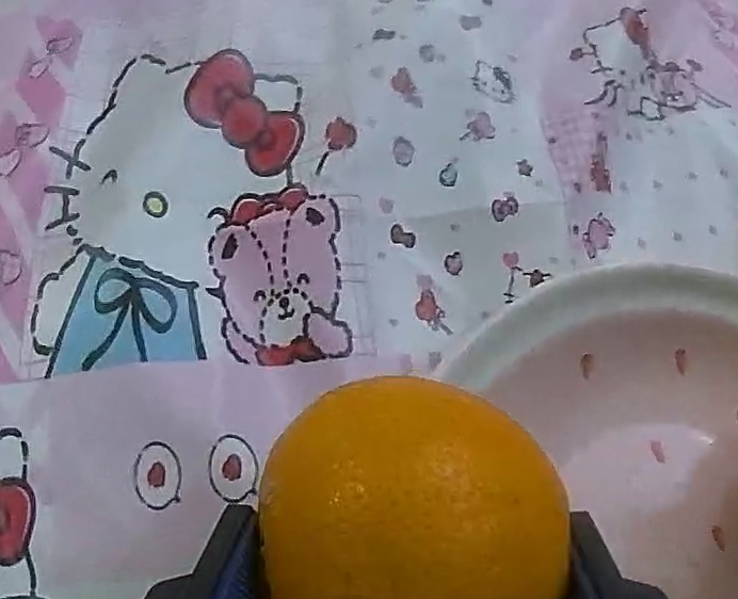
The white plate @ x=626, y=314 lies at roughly 199 millimeters from the camera.
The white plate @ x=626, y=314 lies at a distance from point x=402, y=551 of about 140 millimeters.
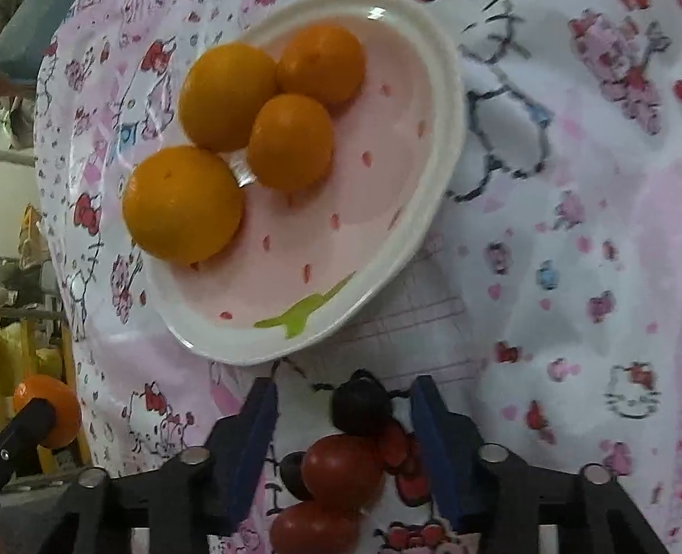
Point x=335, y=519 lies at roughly 121 millimeters from the camera.
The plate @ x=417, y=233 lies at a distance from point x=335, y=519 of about 113 millimeters.
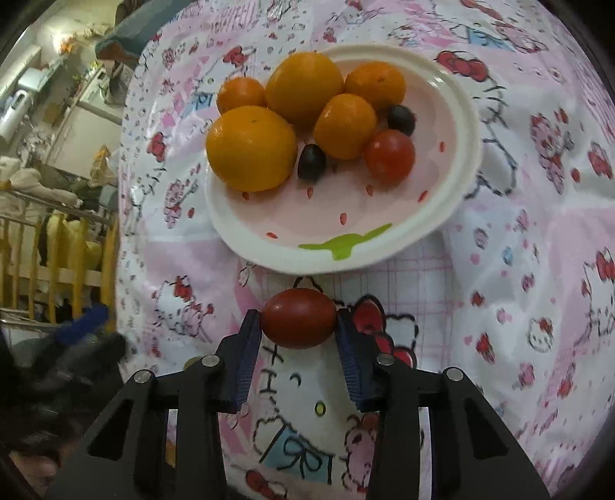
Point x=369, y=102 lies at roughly 125 millimeters from the camera.
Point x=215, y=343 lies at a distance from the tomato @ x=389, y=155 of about 172 millimeters.
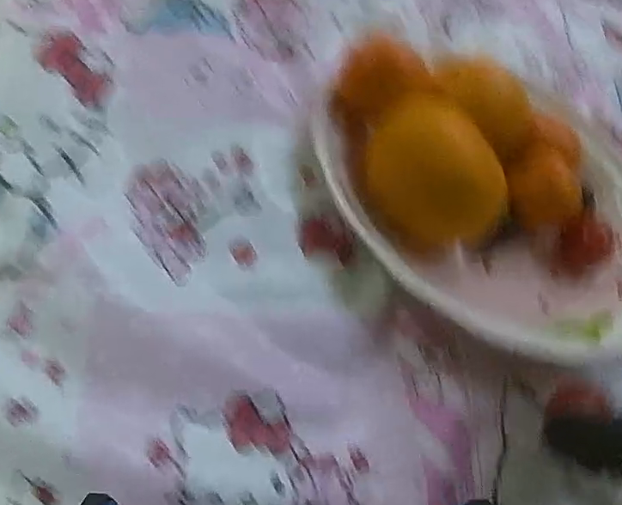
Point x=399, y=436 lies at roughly 185 millimeters from the camera.
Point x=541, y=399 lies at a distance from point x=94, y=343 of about 184 millimeters.
